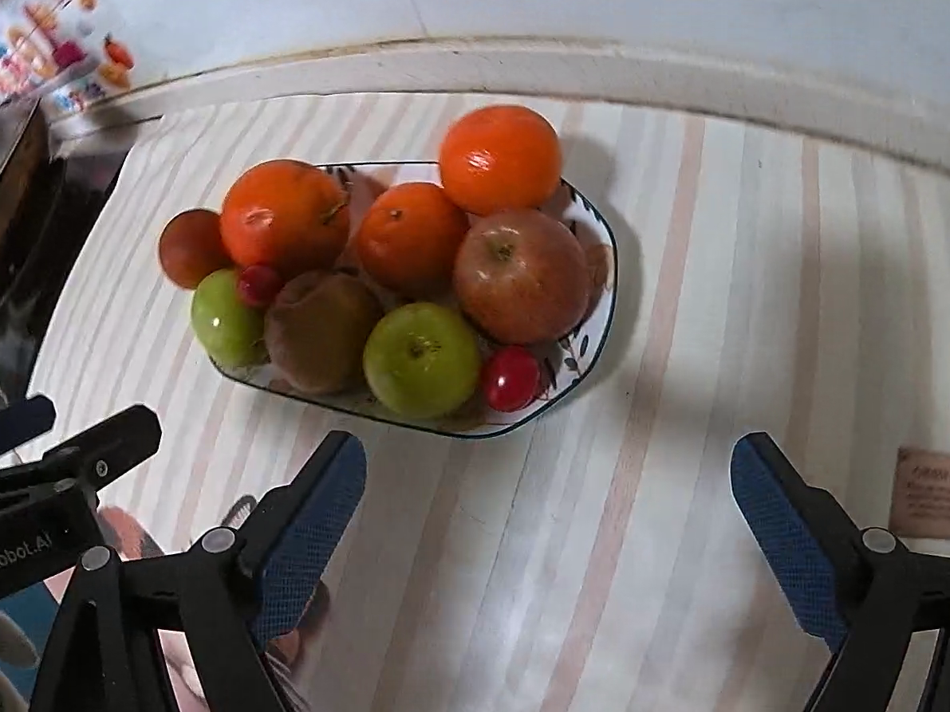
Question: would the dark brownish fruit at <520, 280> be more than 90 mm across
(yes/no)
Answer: no

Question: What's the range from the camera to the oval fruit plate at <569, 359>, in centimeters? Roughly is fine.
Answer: roughly 23 cm

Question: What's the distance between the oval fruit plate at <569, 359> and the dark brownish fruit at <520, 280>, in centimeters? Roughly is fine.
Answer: roughly 5 cm

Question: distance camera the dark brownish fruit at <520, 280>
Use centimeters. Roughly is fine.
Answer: roughly 20 cm

